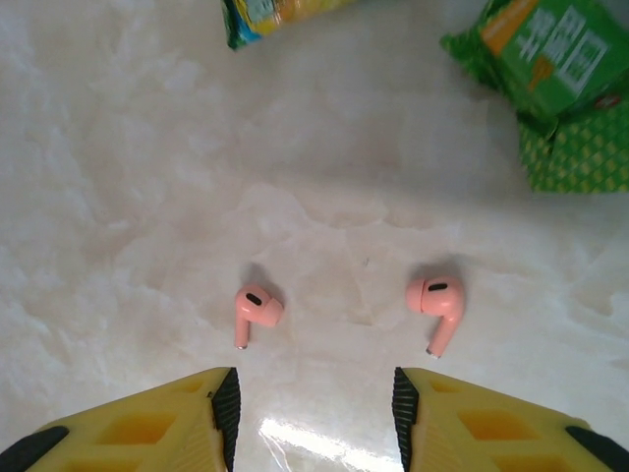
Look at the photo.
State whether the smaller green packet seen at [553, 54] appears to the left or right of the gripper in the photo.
right
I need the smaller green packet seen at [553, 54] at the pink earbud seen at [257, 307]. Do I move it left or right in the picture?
left
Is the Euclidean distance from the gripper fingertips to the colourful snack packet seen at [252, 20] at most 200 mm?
yes
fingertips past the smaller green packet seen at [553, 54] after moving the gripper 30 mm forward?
no
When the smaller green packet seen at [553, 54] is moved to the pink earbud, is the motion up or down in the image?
down
